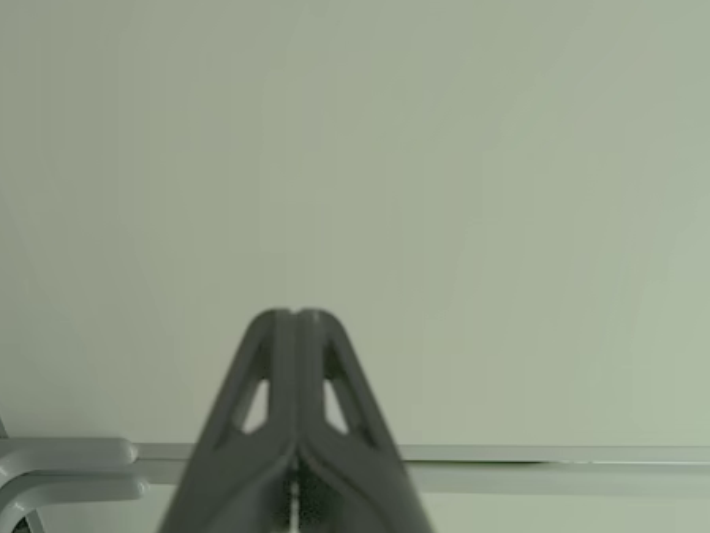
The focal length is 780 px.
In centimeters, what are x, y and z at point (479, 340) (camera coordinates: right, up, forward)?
(13.4, -8.0, 83.5)

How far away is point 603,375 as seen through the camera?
33.73 inches

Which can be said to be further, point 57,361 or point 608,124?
point 57,361

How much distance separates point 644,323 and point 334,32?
0.430m

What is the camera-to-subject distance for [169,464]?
0.934 metres

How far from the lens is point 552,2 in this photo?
652 mm

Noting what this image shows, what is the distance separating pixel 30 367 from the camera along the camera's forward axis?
2.814ft

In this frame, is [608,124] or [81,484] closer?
[608,124]

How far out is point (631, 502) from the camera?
95.0 cm

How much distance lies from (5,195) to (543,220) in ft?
1.709

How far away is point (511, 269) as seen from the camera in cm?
78.6

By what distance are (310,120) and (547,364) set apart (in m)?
0.371

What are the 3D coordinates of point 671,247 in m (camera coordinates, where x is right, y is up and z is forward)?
(0.300, 0.016, 0.765)

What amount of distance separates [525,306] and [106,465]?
1.768ft

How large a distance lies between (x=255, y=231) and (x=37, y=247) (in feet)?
0.747

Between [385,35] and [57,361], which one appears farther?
[57,361]

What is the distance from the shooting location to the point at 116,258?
30.73 inches

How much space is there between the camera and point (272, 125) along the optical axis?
71.1cm

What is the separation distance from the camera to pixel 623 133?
706 millimetres

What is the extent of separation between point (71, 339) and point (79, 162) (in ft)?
0.726

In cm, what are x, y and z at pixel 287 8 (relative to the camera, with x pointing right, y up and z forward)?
(-5.6, 21.3, 65.9)
